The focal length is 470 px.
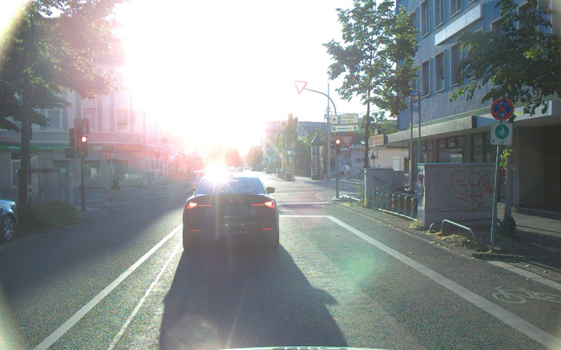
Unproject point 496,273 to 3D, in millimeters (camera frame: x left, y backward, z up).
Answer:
(-3211, -7169, -1468)

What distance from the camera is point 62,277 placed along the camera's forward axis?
22.9 ft

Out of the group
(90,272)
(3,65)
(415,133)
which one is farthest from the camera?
(415,133)

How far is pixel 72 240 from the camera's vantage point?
10912 mm

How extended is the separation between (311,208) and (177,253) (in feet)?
34.9

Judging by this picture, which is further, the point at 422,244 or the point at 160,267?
the point at 422,244

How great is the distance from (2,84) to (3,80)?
1.74 feet

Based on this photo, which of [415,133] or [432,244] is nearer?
[432,244]

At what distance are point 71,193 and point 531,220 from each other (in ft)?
48.6

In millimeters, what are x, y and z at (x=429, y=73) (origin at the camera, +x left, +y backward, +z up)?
(-7520, -24501, 4871)

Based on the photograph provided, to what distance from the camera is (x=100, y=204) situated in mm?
23437

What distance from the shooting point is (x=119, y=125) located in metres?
44.9

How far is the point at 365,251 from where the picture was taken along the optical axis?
9.06 meters

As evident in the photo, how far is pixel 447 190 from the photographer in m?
12.4

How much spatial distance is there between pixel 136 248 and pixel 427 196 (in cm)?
731

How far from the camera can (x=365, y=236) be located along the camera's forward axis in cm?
1107

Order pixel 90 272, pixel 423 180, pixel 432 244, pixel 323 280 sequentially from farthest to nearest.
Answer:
pixel 423 180
pixel 432 244
pixel 90 272
pixel 323 280

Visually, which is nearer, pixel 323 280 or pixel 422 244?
pixel 323 280

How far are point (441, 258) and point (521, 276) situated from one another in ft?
5.00

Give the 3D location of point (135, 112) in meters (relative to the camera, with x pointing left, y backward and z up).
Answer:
(14.39, -45.40, 5.47)

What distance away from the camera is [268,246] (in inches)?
363

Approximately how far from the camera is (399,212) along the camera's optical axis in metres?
15.0

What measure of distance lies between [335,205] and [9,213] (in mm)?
12837
